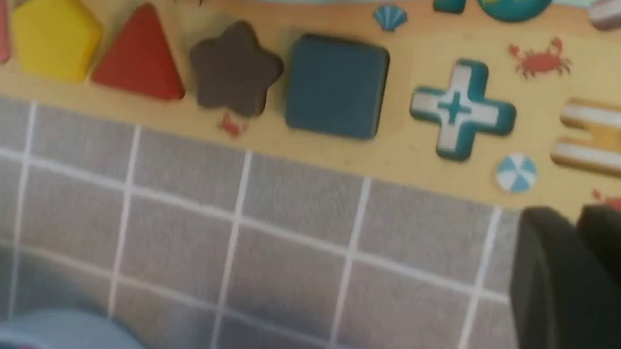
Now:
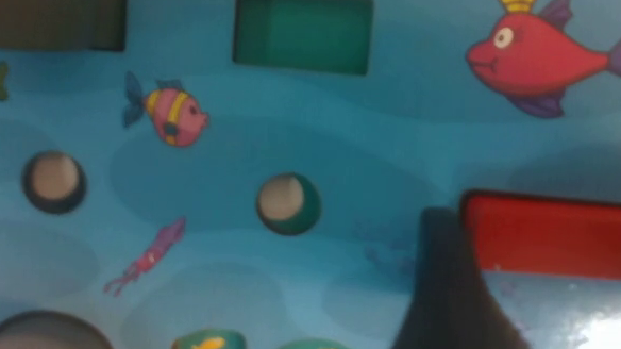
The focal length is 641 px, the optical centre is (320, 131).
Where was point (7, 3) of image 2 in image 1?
out of view
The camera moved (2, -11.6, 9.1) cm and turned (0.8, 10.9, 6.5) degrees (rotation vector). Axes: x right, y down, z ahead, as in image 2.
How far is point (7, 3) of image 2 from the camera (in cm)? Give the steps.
Match in image 1: out of view, so can't triangulate
Estimated depth: about 9.1 cm
